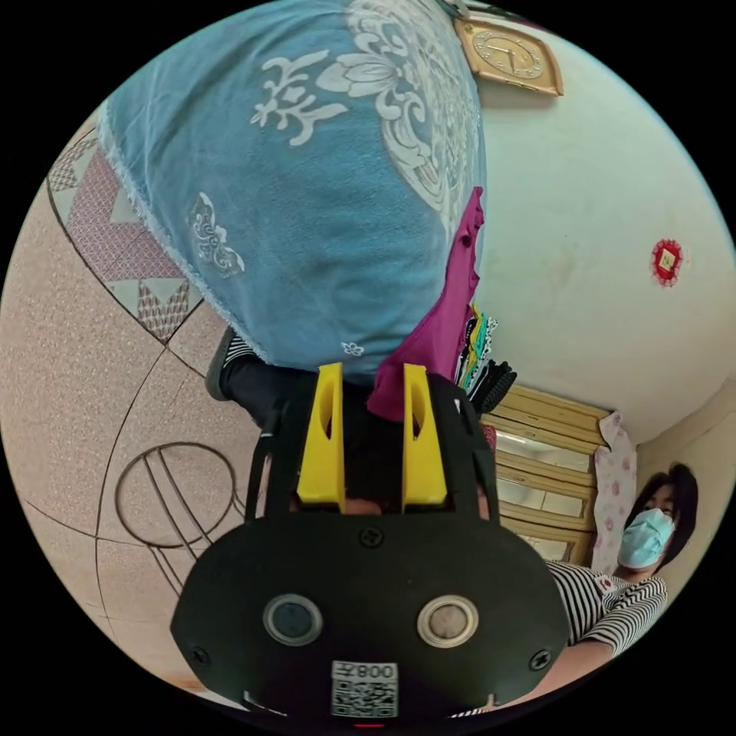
The point at (370,355) has a depth from the camera of 21.3 cm.
Straight-line distance, the point at (370,355) to the point at (389,339): 3.3 cm.
The point at (501,423) sits 152.6 cm from the camera.
From where the picture was taken, the point at (459,206) is about 23.2 cm away.
